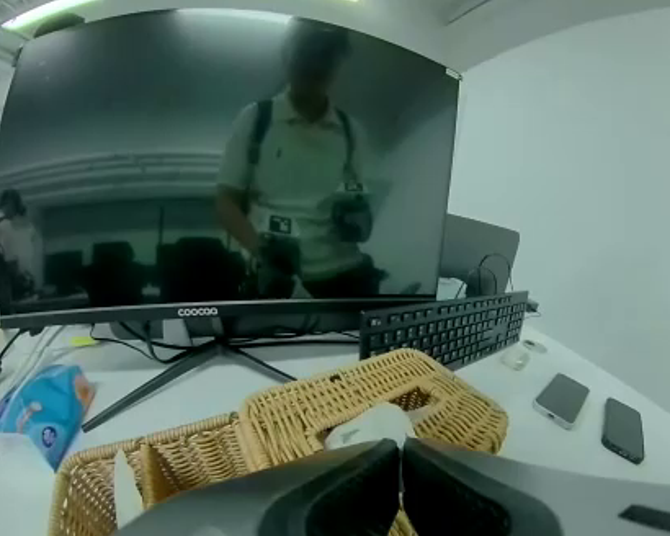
(1) Depth to the point at (209, 311), please.
A) 27 cm
B) 96 cm
C) 51 cm
Solution: A
(2) Need to know if the point at (167, 340) is further from the camera than the point at (188, 311).
A) No
B) Yes
Solution: B
(3) Give me the range from the camera to the point at (484, 425).
A) 3 cm
B) 13 cm
C) 27 cm
D) 7 cm
Solution: B
(4) Give me the range from the camera to the point at (250, 464).
A) 3 cm
B) 6 cm
C) 12 cm
D) 2 cm
Solution: C
